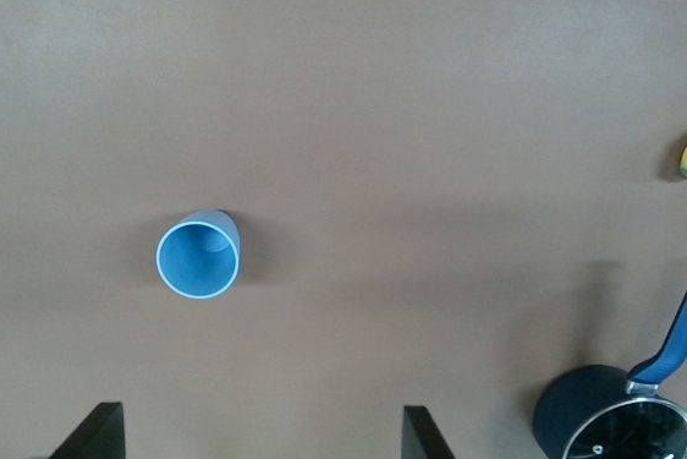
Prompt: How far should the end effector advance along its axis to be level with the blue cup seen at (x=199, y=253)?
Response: Roughly 38.4 cm.

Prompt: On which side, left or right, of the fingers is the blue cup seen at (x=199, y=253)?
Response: Left.

